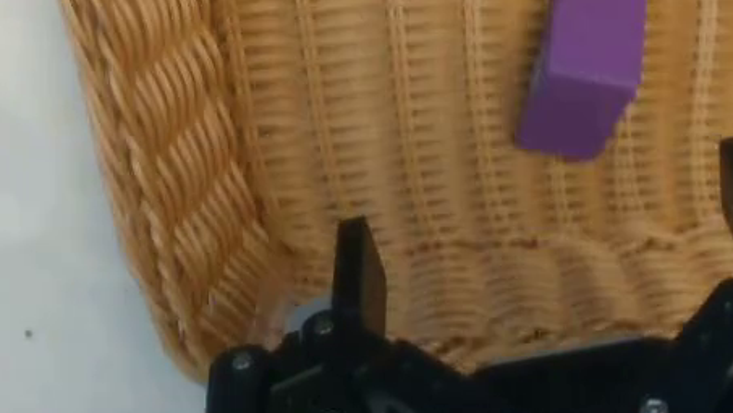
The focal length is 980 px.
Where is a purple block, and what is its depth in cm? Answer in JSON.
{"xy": [581, 63], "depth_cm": 30.1}
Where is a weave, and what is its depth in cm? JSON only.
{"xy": [173, 154], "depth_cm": 30.4}
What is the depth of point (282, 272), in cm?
35.7
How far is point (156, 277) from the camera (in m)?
0.306
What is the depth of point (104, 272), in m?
0.372
